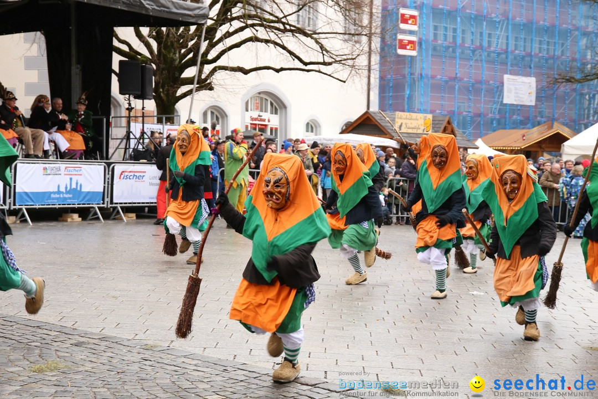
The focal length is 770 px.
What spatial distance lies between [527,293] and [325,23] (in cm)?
2393

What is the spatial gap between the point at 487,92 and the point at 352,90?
1258cm

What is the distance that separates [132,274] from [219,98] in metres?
20.1

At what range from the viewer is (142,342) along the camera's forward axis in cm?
639

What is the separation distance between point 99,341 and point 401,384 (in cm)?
252

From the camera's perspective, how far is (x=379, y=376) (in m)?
5.68

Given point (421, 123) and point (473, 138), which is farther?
point (473, 138)

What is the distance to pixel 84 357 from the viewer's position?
5.84 m

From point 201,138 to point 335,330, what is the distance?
438 centimetres

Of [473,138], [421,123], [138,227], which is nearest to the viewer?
[138,227]

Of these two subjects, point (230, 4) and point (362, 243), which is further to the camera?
point (230, 4)

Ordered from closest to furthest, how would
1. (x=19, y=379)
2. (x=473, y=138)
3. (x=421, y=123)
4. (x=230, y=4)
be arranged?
(x=19, y=379) → (x=230, y=4) → (x=421, y=123) → (x=473, y=138)

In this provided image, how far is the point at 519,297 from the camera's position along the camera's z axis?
7.07m

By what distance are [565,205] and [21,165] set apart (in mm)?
13545

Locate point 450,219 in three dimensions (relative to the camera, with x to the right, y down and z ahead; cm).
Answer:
(175, 23, 895)

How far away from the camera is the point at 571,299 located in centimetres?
955

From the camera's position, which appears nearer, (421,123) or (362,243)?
(362,243)

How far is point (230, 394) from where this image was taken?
5.08m

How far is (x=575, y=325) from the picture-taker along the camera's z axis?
7.94m

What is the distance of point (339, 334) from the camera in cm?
698

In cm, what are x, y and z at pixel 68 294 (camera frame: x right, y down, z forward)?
(-247, 102, 829)

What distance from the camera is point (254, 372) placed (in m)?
5.66

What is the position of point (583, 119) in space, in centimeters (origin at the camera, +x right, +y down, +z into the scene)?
(1769, -494, 4812)
